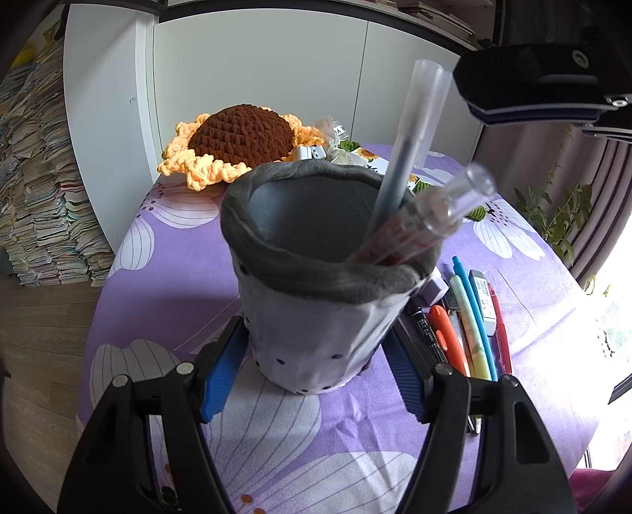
| the surface at (441, 333) distance to camera | 14 cm |
| the surface at (394, 300) distance to camera | 6 cm |
| the surface at (461, 330) distance to camera | 15 cm |
